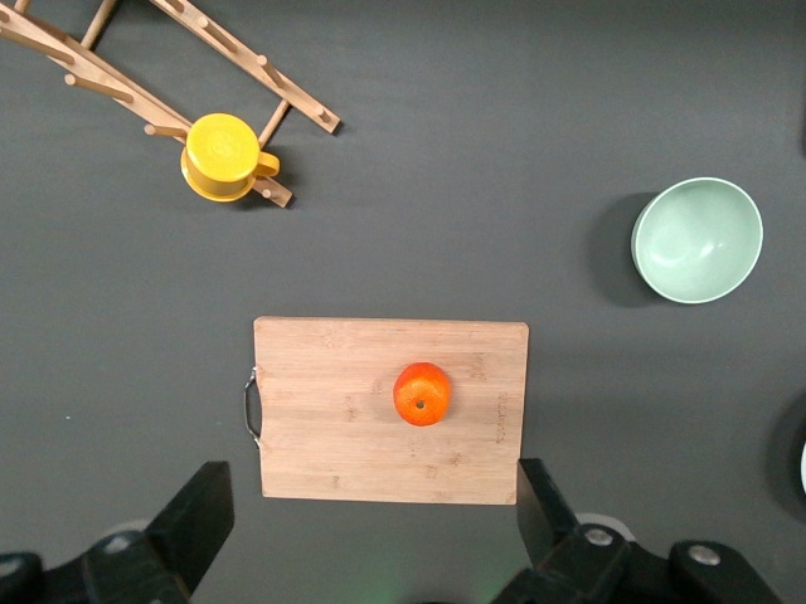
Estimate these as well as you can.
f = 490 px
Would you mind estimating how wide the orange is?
Approx. 6.5cm.
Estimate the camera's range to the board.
Approx. 61.3cm.
